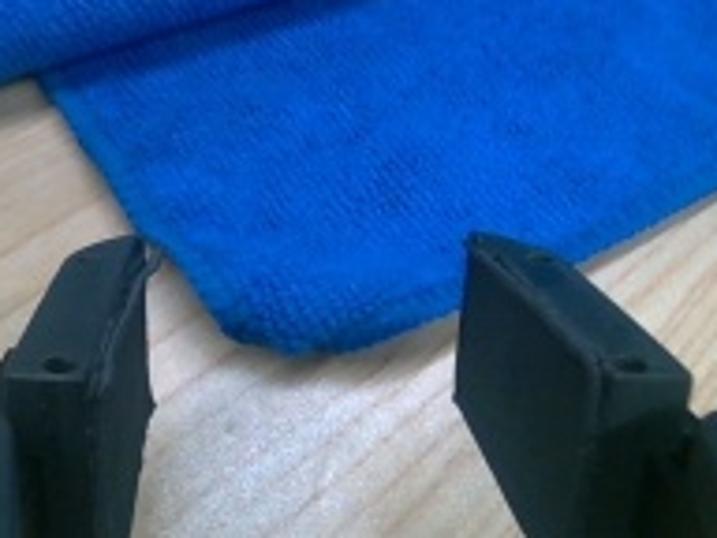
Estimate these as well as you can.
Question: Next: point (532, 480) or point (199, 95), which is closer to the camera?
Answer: point (532, 480)

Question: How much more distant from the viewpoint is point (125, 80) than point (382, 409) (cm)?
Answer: 2.1 cm

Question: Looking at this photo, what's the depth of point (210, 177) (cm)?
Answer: 14.7 cm

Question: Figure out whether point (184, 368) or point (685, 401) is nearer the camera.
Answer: point (685, 401)

